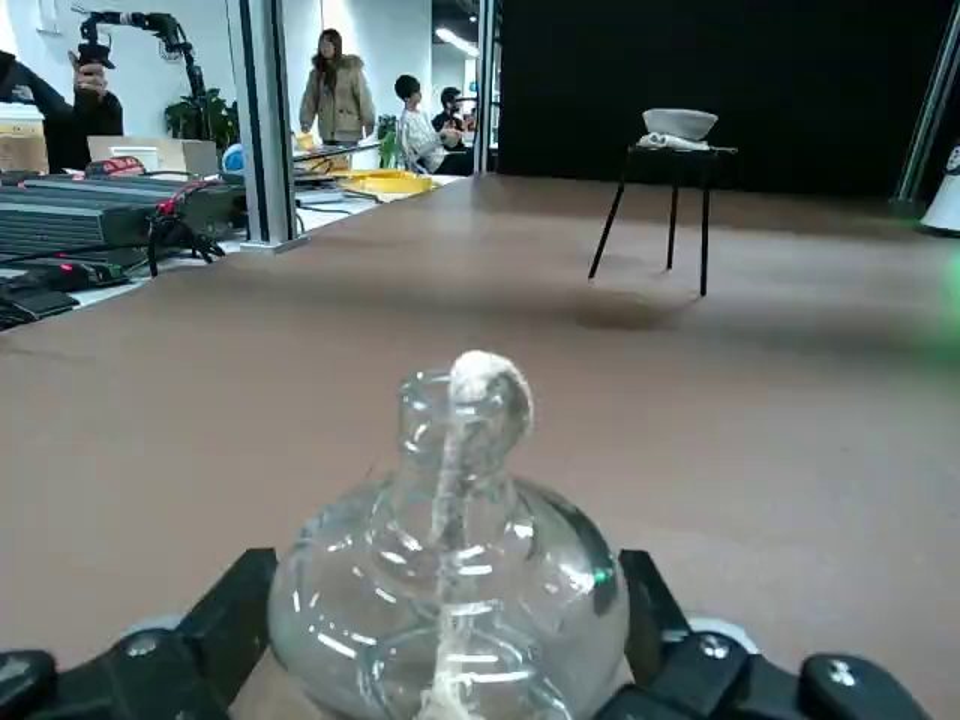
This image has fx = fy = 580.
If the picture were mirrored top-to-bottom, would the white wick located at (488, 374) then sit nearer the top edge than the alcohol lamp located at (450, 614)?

no

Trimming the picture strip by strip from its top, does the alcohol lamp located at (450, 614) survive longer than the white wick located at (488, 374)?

yes

